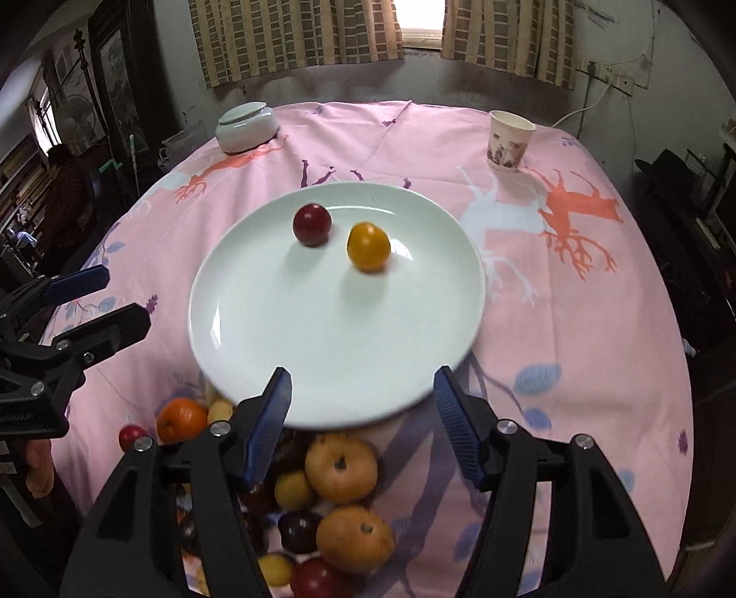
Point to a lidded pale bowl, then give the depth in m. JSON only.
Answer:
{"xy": [247, 125], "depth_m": 0.451}

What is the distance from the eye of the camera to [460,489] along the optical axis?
14.9 centimetres

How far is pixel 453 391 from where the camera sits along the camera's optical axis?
0.315ft

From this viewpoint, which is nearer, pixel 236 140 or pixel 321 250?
pixel 321 250

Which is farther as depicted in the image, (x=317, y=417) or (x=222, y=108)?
(x=222, y=108)

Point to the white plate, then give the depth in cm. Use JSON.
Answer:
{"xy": [322, 345], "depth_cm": 21.9}

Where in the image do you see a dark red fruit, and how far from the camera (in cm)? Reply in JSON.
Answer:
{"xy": [312, 224], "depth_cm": 26.3}

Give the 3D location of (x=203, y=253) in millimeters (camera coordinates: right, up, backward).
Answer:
(-200, 60, -308)

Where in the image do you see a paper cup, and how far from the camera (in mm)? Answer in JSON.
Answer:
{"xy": [508, 140], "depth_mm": 317}

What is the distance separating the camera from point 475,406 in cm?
8.6

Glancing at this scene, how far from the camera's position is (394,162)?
1.285 feet

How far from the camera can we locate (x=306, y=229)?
0.870 ft

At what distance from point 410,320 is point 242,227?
0.658 ft

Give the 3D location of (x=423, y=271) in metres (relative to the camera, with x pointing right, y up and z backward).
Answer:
(0.054, 0.027, -0.251)

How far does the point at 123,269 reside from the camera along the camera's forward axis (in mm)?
313

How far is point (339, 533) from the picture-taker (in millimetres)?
114

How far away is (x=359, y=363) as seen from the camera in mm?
208

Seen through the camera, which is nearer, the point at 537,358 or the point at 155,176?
the point at 537,358

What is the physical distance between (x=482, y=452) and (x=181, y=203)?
526 millimetres

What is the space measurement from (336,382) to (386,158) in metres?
0.348

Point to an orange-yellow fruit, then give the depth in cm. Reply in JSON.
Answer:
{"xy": [368, 246], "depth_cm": 23.8}

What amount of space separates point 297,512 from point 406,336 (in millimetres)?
151
